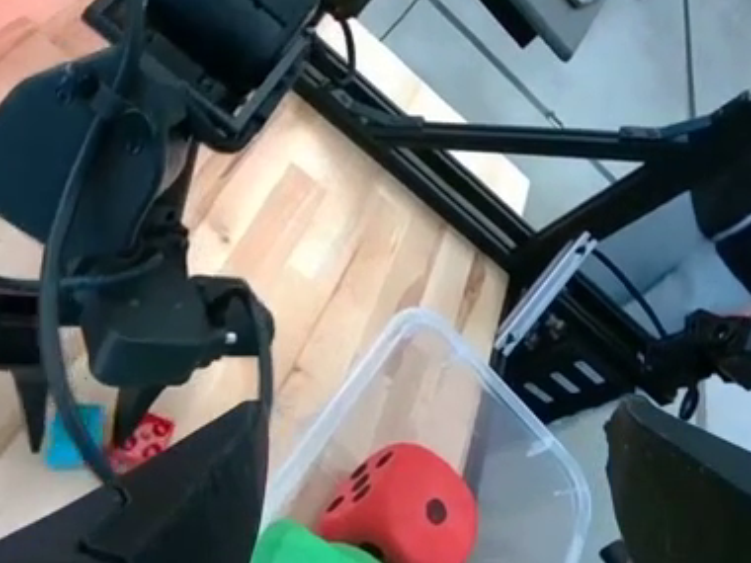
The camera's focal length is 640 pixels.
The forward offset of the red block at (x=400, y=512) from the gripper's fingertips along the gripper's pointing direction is 23.7 centimeters.
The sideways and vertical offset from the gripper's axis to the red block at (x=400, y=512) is 0.3 centimeters to the right and 19.9 centimeters down.
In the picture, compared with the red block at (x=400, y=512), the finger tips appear higher.
